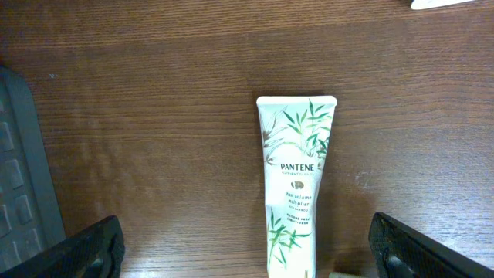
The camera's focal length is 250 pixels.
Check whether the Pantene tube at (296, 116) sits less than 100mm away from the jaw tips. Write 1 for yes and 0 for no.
0
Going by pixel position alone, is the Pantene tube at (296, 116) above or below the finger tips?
above
